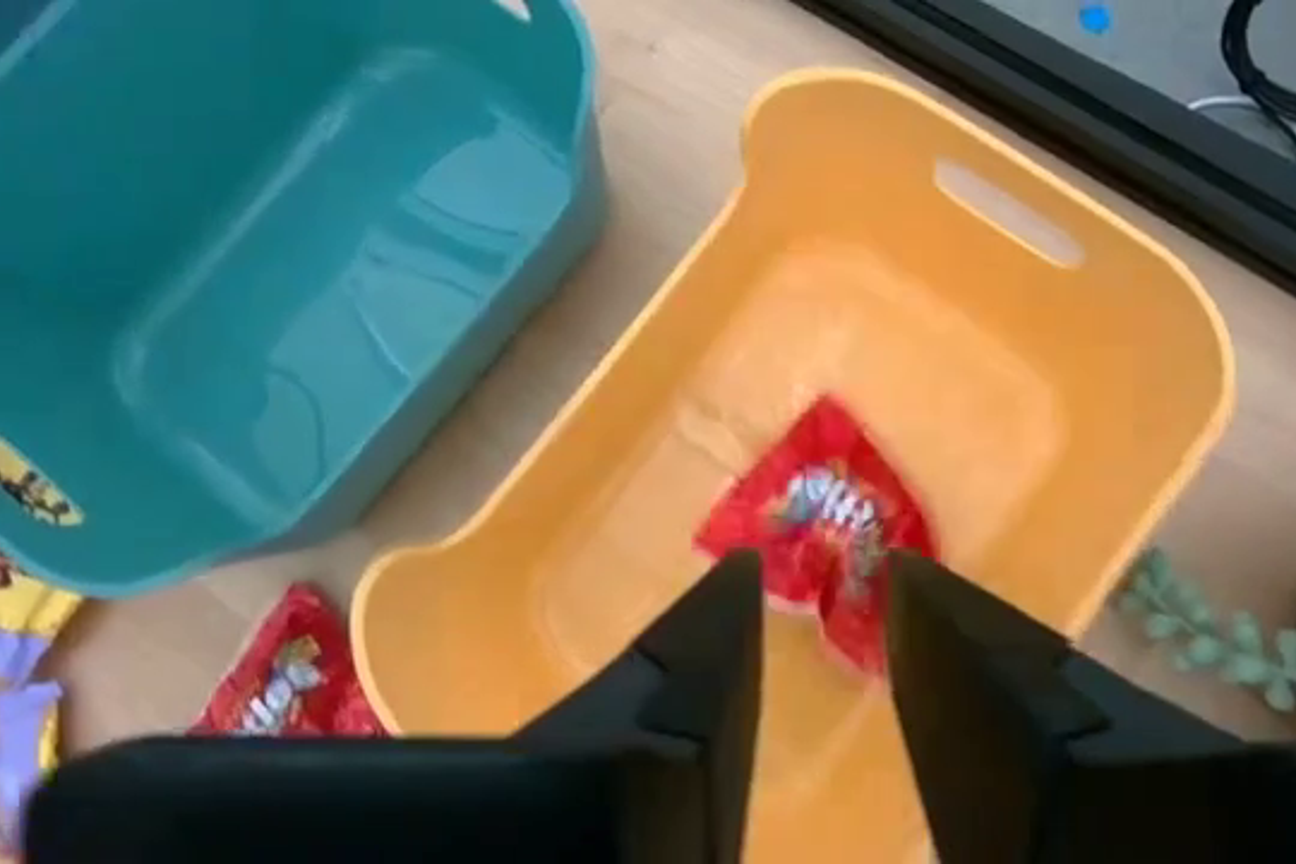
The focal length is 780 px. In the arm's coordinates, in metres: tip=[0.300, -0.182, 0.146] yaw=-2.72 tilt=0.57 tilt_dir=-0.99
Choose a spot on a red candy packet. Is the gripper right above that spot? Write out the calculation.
Red candy packet: pixel (822, 507)
Going straight down, the gripper lands at: (825, 584)
Offset right in the image: about -0.001 m
Offset up in the image: about 0.023 m
Image right, in the arm's axes = (cos(yaw), sin(yaw)) = (cos(-2.72), sin(-2.72)) = (-0.912, -0.409)
Image up, in the arm's axes = (-sin(yaw), cos(yaw)) = (0.409, -0.912)
Move = offset right * image right + offset up * image up = -0.001 * (-0.912, -0.409) + 0.023 * (0.409, -0.912) = (0.010, -0.021) m
Target = tip + move = (0.300, -0.182) + (0.010, -0.021) = (0.310, -0.203) m
Distance to move = sqrt(0.010^2 + (-0.021)^2) = 0.023 m
Lined up (within 0.02 m)? 0.023 >= 0.02, so no
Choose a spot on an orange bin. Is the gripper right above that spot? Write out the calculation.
Orange bin: pixel (1023, 358)
Going straight down, the gripper lands at: (825, 584)
Offset right in the image: about 0.066 m
Offset up in the image: about 0.073 m
Image right, in the arm's axes = (cos(yaw), sin(yaw)) = (cos(-2.72), sin(-2.72)) = (-0.912, -0.409)
Image up, in the arm's axes = (-sin(yaw), cos(yaw)) = (0.409, -0.912)
Move = offset right * image right + offset up * image up = 0.066 * (-0.912, -0.409) + 0.073 * (0.409, -0.912) = (-0.030, -0.094) m
Target = tip + move = (0.300, -0.182) + (-0.030, -0.094) = (0.270, -0.276) m
Distance to move = sqrt((-0.030)^2 + (-0.094)^2) = 0.099 m
Lined up (within 0.02 m)? 0.099 >= 0.02, so no
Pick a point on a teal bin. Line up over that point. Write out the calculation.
Teal bin: pixel (294, 176)
Going straight down, the gripper lands at: (825, 584)
Offset right in the image: about -0.197 m
Offset up in the image: about 0.150 m
Image right, in the arm's axes = (cos(yaw), sin(yaw)) = (cos(-2.72), sin(-2.72)) = (-0.912, -0.409)
Image up, in the arm's axes = (-sin(yaw), cos(yaw)) = (0.409, -0.912)
Move = offset right * image right + offset up * image up = -0.197 * (-0.912, -0.409) + 0.150 * (0.409, -0.912) = (0.241, -0.056) m
Target = tip + move = (0.300, -0.182) + (0.241, -0.056) = (0.541, -0.238) m
Distance to move = sqrt(0.241^2 + (-0.056)^2) = 0.247 m
Lined up already (within 0.02 m)? 0.247 >= 0.02, so no
